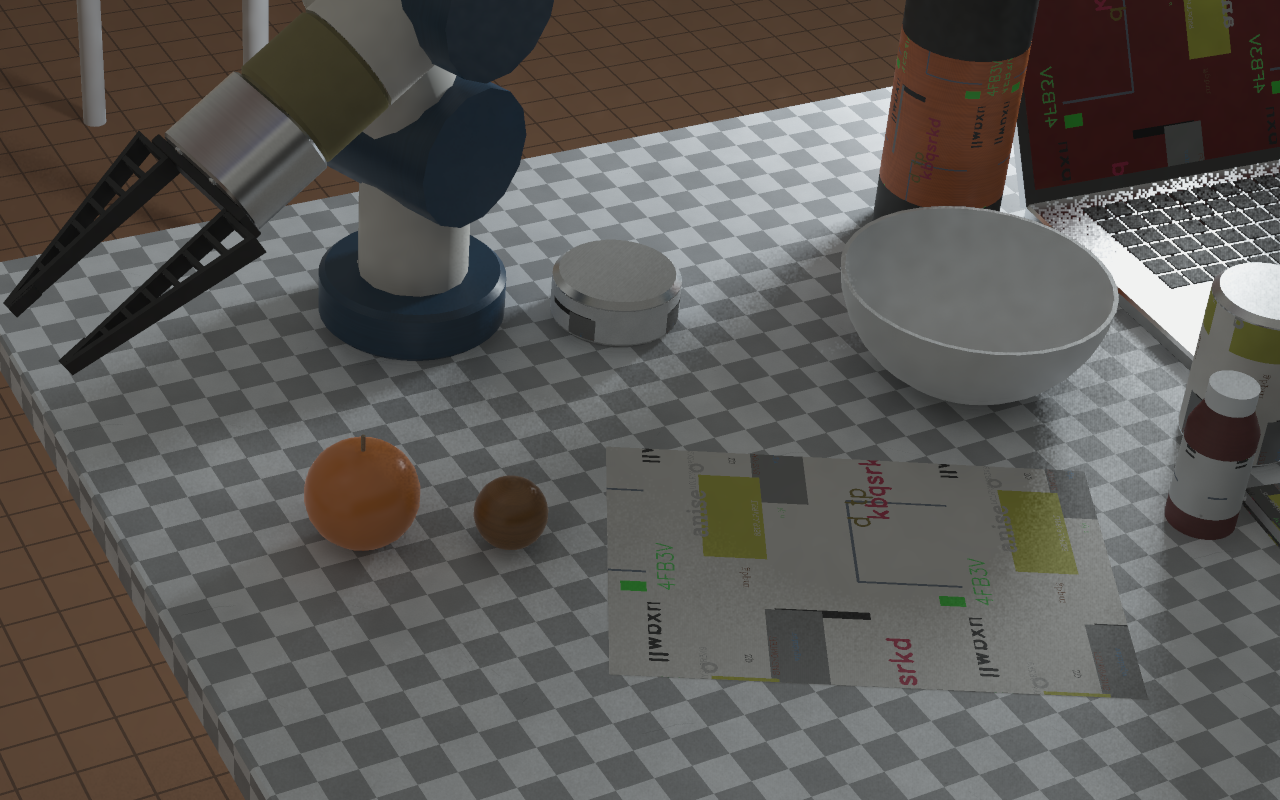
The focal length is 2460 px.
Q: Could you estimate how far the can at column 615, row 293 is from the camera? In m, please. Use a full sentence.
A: The can at column 615, row 293 sits 1.6 m from the camera.
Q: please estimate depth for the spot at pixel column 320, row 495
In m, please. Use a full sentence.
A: From where the picture was taken, the spot at pixel column 320, row 495 is about 1.4 m away.
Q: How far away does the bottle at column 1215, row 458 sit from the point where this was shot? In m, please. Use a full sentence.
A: The bottle at column 1215, row 458 lies at roughly 1.4 m from the camera.
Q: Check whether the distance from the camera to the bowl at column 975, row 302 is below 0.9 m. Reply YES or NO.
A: NO
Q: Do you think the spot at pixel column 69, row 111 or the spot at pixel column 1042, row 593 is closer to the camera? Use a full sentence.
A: Of the spot at pixel column 69, row 111 and the spot at pixel column 1042, row 593, the lower depth value goes to the spot at pixel column 1042, row 593.
